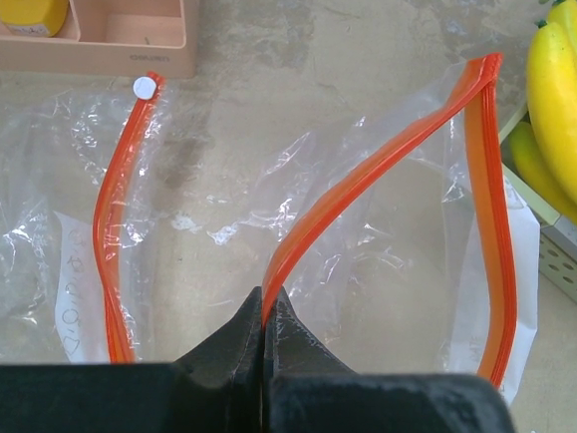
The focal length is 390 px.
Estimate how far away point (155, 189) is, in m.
0.323
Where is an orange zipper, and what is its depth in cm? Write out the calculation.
Pixel: (111, 201)
Opposite edges: (107, 344), (133, 106)
Size in pixels = √((133 − 107)² + (344 − 106)²) = 239 px
Real size ≈ 15.9 cm
Depth = focal length × real size ÷ size in pixels = 390 × 15.9 ÷ 239 = 25.9 cm
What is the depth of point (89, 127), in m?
0.327
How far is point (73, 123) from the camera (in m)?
0.327
